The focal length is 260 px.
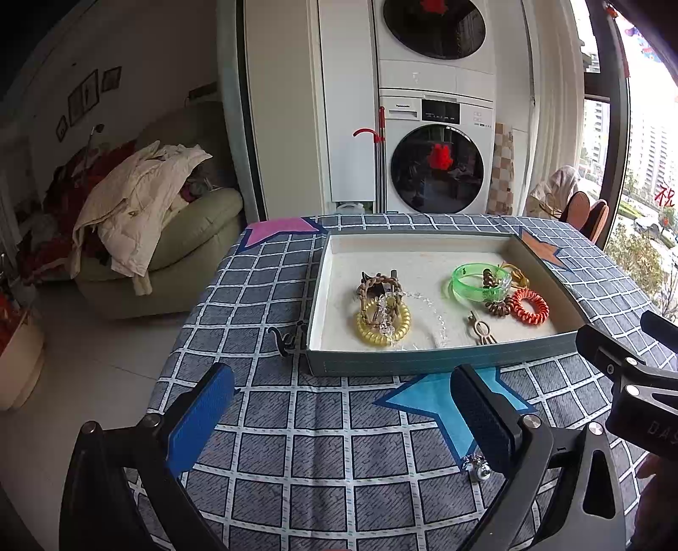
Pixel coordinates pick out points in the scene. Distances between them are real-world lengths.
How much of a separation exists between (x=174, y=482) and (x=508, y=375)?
24.9cm

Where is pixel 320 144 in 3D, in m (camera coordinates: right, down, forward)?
(-0.087, -0.590, 0.941)

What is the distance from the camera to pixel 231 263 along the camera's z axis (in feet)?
1.254

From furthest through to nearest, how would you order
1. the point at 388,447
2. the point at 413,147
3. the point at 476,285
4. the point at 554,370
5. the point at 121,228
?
the point at 413,147 → the point at 121,228 → the point at 476,285 → the point at 554,370 → the point at 388,447

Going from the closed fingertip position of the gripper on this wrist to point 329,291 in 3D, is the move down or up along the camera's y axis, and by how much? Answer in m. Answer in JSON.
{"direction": "up", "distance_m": 0.033}

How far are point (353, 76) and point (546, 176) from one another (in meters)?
1.068

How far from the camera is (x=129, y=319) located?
1.105m

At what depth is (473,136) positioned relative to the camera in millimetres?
1031

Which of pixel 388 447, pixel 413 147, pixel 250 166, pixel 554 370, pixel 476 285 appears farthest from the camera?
pixel 413 147

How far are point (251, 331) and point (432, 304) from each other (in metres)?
0.199

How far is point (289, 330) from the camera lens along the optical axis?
0.264 metres

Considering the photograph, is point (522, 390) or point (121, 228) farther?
point (121, 228)

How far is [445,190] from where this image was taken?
122.3 cm

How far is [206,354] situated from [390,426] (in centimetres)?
19.3

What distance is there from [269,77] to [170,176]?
0.546m

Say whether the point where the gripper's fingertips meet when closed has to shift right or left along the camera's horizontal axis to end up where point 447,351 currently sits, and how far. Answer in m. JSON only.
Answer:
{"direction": "right", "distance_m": 0.081}

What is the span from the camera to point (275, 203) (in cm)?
106.9

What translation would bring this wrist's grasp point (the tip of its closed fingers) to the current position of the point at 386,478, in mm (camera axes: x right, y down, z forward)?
(30, 93, 12)

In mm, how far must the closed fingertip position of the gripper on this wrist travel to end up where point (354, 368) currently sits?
80

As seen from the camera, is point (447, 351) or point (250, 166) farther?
point (250, 166)

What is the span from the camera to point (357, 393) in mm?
202

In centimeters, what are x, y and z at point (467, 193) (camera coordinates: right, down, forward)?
(66.8, -51.4, 121.8)

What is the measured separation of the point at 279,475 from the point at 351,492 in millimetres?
51

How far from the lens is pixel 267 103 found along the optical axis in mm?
796

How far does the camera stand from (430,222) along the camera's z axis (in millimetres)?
455

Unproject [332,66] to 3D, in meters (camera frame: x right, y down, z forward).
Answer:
(-0.045, -1.073, 0.914)

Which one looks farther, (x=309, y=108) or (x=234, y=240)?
(x=234, y=240)
